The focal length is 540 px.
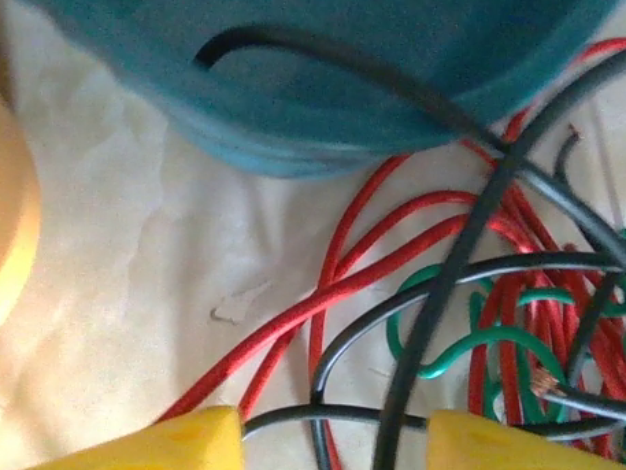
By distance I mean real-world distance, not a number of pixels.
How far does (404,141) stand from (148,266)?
7.9 centimetres

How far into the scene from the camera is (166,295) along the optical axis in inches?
5.12

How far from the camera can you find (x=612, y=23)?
164mm

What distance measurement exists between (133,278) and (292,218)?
0.04m

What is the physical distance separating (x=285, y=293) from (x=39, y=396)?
6.0 cm

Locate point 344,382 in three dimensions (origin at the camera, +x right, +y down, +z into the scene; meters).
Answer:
(0.008, 0.037, 0.133)

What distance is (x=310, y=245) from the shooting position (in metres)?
0.14

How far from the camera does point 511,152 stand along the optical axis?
7.7 cm

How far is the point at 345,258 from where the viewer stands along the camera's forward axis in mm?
137

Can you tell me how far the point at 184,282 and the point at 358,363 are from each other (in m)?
0.05

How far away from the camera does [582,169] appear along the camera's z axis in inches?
6.07

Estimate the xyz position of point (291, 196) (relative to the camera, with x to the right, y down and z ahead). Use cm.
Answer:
(-0.6, -1.0, 13.9)

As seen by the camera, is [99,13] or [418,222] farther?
[418,222]

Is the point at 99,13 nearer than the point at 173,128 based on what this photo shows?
Yes

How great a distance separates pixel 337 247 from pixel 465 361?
1.76 inches

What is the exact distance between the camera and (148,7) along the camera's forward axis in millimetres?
136

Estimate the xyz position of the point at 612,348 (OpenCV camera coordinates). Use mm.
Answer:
(67, 25, 117)

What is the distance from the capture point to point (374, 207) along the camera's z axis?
142mm

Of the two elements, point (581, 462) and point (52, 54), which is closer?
point (581, 462)

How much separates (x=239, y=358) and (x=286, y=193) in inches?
1.67

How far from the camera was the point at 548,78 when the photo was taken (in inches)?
3.15
